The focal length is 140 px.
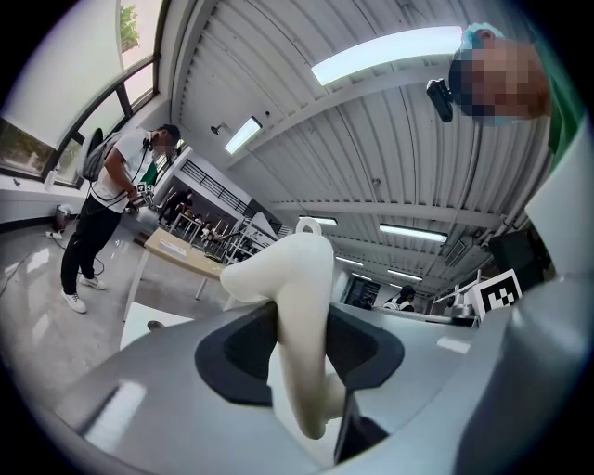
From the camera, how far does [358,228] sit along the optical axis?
363.8 centimetres

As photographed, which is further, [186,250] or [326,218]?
[326,218]

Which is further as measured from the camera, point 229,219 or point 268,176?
point 229,219

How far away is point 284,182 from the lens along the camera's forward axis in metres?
3.289

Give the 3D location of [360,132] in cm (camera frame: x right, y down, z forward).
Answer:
(79.8, -127.5, 139.5)

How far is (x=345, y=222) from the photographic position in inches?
144.17

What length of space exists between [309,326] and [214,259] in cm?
199.2

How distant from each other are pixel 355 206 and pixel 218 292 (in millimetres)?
3252

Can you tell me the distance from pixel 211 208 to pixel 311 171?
4871 mm

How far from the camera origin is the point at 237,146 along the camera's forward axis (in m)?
2.064

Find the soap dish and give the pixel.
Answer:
[299,297]

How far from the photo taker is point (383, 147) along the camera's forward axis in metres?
1.409

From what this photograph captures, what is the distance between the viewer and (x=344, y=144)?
1.656m

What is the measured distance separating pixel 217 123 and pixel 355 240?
4.792 metres

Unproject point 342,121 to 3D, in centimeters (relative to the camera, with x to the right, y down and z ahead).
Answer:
(56.5, -138.7, 137.7)

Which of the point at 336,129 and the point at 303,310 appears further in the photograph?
the point at 336,129

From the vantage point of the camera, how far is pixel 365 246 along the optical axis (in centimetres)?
418.9

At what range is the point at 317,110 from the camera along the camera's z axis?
1.219 meters
